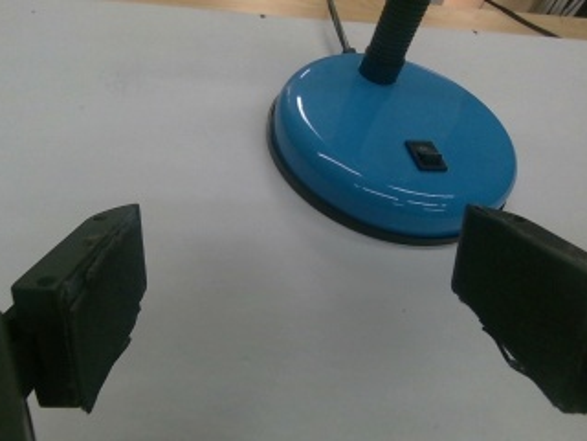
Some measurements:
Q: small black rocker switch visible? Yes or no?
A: Yes
